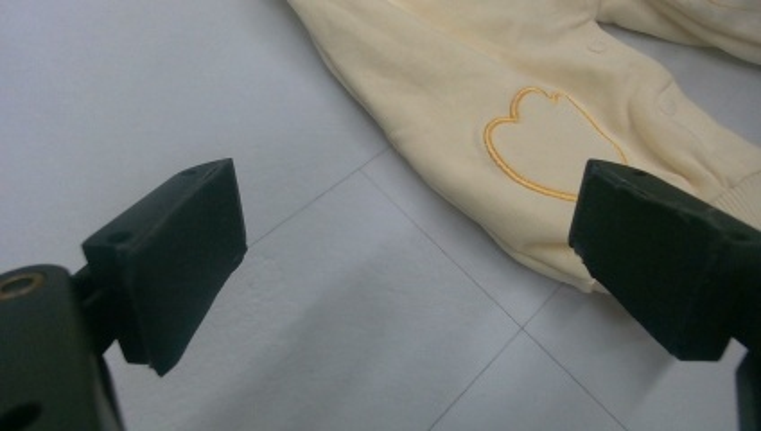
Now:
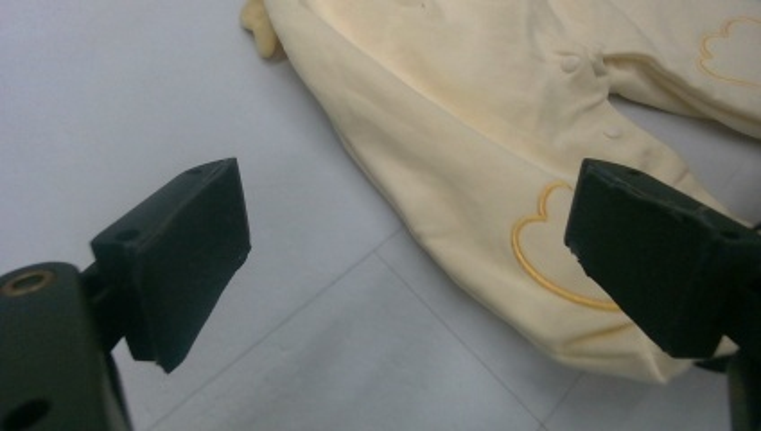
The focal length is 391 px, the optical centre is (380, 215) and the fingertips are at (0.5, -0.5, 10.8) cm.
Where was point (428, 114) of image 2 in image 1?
[404, 22]
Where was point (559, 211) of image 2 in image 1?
[531, 115]
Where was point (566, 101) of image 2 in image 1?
[550, 18]
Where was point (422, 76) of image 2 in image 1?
out of view
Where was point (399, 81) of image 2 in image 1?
out of view
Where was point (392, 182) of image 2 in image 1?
[368, 90]
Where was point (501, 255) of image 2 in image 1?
[473, 152]
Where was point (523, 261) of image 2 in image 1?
[494, 155]
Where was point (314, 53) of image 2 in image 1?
out of view
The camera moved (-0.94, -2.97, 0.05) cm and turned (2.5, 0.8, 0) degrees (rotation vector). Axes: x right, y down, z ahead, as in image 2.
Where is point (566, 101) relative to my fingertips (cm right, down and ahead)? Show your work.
In image 1: (550, 18)
Lens distortion: small
With the camera's turn undone = (550, 18) rotated by (-2.5, -0.8, 0) degrees = (540, 40)
Shift in y = 40 - 101 = -61 px
Pixels from centre = 40 - 215 = -175 px
Depth = (focal length × move down - pixels from centre × move ahead) / shift = (391 × (-2.97) - (-175) × 0.05) / (-61) = (-1161.27 - (-8.75)) / (-61) = -1152.52 / (-61) = 18.9 cm
Right of the camera = (x - centre x) × depth / focal length = (566 - 380) × 18.9 / 391 = 9.0 cm
Down from the camera = (y - centre y) × depth / focal length = (101 - 215) × 18.9 / 391 = -5.5 cm
From the fingertips = (right, down, depth) - fingertips = (9.0, -5.5, 18.9) - (0.5, -0.5, 10.8) = (8.5, -5.0, 8.1) cm
Would closing now pinch that exact spot? no
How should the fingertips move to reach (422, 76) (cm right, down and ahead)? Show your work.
In image 1: out of view, so can't triangulate
Estimated depth ≈ 20.8 cm
Right of the camera = (x - centre x) × depth / focal length = (422 - 380) × 20.8 / 391 = 2.2 cm
Down from the camera = (y - centre y) × depth / focal length = (76 - 215) × 20.8 / 391 = -7.4 cm
From the fingertips = (right, down, depth) - fingertips = (2.2, -7.4, 20.8) - (0.5, -0.5, 10.8) = (1.7, -6.9, 10.0) cm
Would closing now pinch that exact spot? no
